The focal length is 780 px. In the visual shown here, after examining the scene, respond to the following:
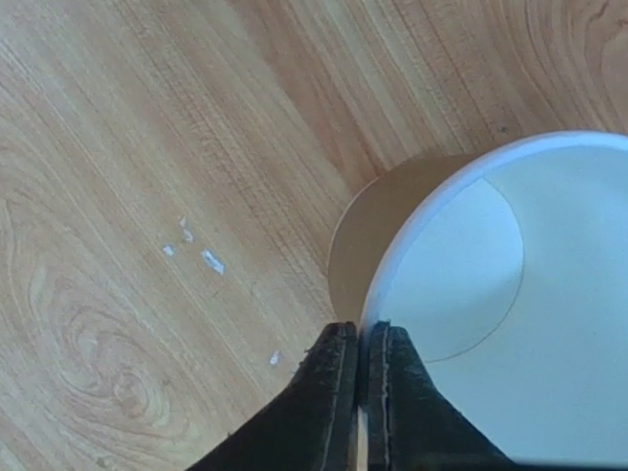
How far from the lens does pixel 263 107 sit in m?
0.234

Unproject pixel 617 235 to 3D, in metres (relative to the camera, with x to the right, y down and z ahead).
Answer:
(0.075, 0.000, 0.187)

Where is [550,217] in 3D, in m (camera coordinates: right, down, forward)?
(0.067, -0.005, 0.216)

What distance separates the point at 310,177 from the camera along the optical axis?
24.1 centimetres

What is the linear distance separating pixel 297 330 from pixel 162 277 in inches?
1.81

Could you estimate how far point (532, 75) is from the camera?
0.243 meters

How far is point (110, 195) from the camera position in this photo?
23.5cm

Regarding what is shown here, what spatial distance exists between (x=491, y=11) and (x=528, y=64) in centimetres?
2.1

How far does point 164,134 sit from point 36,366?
0.271ft

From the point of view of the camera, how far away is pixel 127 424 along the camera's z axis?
0.829ft

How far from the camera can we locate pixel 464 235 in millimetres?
233

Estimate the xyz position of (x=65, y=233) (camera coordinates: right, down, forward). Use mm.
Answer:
(-73, -1, 236)

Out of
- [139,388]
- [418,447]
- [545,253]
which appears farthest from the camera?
[139,388]

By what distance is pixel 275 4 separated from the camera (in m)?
0.228

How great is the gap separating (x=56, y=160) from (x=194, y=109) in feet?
0.140

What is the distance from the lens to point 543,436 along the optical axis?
188mm

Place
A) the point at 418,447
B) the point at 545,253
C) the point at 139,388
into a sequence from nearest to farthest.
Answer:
the point at 418,447
the point at 545,253
the point at 139,388

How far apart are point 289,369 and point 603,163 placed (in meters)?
0.133

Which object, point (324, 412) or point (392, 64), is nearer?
point (324, 412)

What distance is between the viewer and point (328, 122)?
238 mm

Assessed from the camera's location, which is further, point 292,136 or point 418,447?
point 292,136

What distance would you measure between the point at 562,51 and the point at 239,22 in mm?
101

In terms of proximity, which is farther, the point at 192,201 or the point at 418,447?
the point at 192,201
